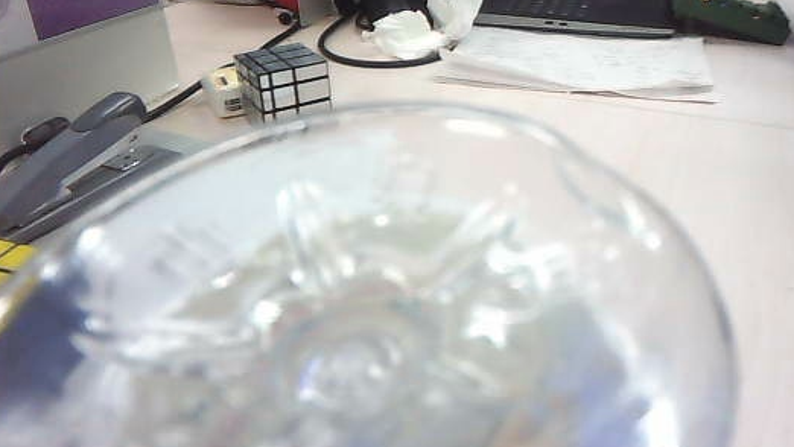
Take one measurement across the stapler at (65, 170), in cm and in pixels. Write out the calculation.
Real size ≈ 4.7 cm
Edge pixels: (49, 142), (87, 206)
Apparent size = √((87 - 49)² + (206 - 142)²) = 74 px
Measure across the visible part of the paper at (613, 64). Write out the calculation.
Real size ≈ 26.7 cm
Edge pixels: (442, 56), (710, 70)
Apparent size = √((710 - 442)² + (70 - 56)²) = 268 px
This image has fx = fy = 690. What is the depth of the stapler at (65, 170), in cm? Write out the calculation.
Depth = focal length · real size / apparent size = 690 · 4.7 / 74 = 43.8 cm
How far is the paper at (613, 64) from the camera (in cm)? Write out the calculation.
Depth = focal length · real size / apparent size = 690 · 26.7 / 268 = 68.7 cm
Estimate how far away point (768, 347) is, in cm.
34.5
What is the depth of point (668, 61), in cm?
69.9
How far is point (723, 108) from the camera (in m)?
0.60
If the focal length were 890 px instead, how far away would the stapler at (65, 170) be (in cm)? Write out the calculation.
Depth = focal length · real size / apparent size = 890 · 4.7 / 74 = 56.5 cm
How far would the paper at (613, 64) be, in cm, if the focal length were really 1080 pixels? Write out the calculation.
Depth = focal length · real size / apparent size = 1080 · 26.7 / 268 = 107.6 cm
